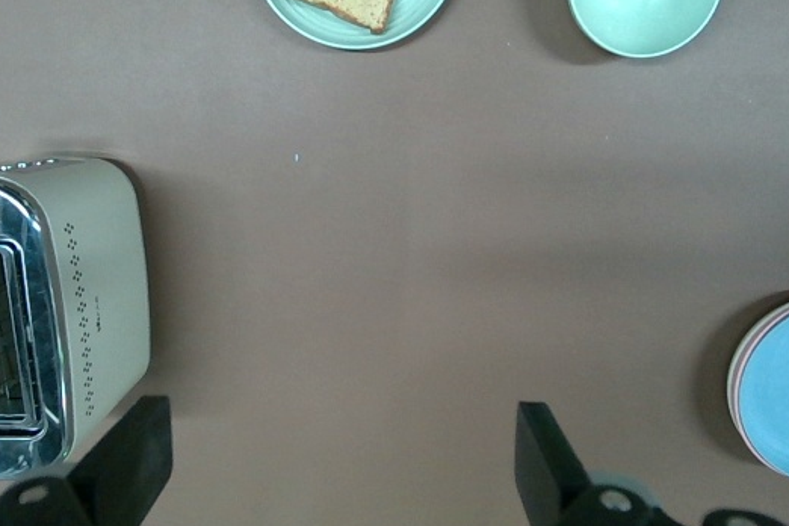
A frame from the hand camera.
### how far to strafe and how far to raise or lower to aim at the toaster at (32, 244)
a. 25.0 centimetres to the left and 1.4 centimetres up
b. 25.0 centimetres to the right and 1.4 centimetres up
a. 25.0 centimetres to the left and 1.4 centimetres up

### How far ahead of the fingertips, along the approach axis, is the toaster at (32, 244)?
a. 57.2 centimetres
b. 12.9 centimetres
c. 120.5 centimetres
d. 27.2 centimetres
d. 27.2 centimetres

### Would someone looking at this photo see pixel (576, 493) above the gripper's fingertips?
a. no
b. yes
a. no

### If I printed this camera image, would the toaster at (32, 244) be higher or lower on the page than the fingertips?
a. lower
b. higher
b. higher

